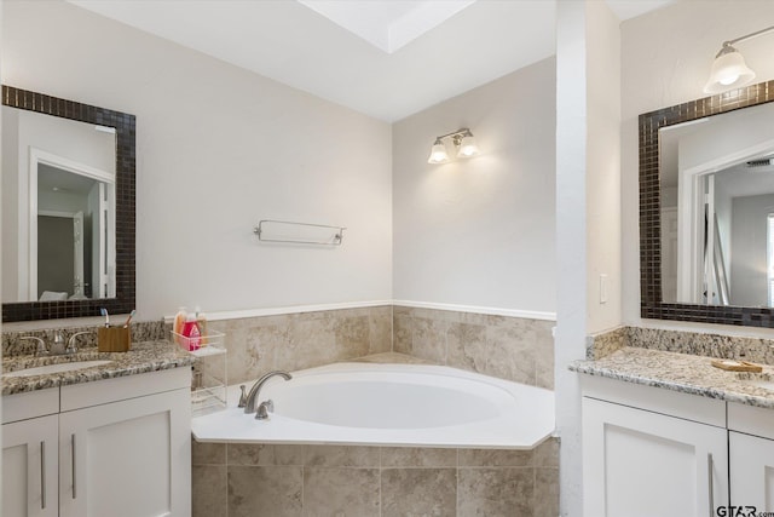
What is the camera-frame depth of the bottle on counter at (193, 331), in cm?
223.4
